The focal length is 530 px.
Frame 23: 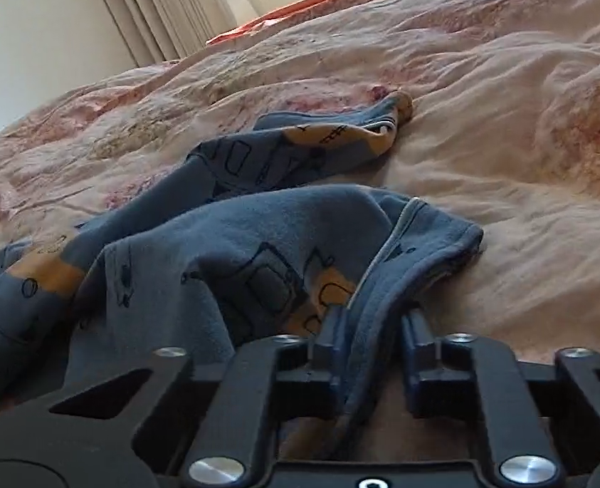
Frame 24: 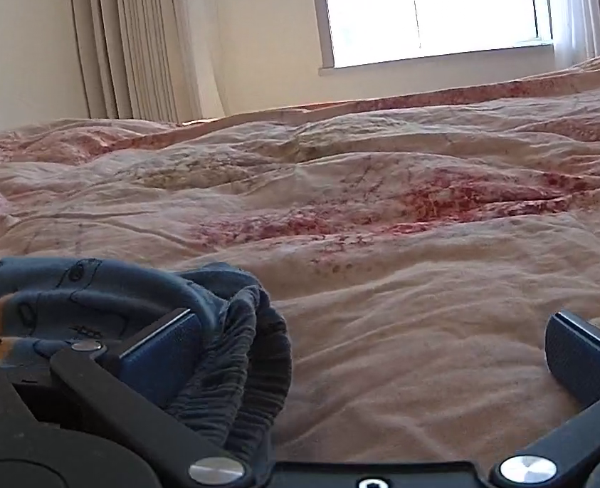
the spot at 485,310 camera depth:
16.6 centimeters
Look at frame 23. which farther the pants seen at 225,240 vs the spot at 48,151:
the spot at 48,151
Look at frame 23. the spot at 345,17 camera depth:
51.7 centimeters
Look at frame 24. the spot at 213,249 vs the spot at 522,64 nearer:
the spot at 213,249
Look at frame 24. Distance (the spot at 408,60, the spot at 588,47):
96.5 centimeters
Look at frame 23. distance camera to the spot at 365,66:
38.2 centimeters
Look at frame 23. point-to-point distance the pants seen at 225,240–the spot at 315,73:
29.8 centimeters
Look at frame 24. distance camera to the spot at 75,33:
262.8 centimeters
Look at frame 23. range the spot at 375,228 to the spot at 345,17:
42.0 centimeters
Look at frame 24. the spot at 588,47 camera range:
230.8 centimeters
